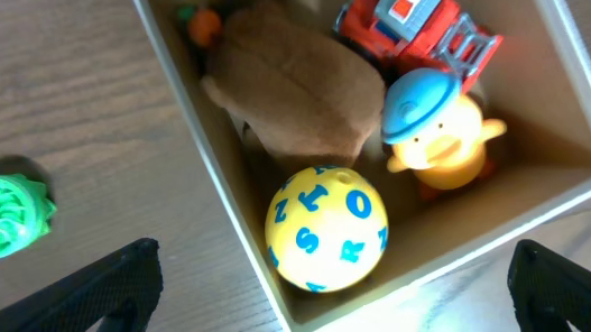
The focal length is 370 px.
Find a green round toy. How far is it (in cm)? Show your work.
Position in the image: (11, 210)
Edge pixels: (12, 175), (12, 252)
Size in the image = 252 - 175 = 77 px
Physical size ≈ 4.9 cm
Depth = focal length × physical size / size in the image = 370 × 4.9 / 77 = 23.5 cm
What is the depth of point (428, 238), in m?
0.208
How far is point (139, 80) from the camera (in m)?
0.260
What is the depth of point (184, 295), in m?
0.259
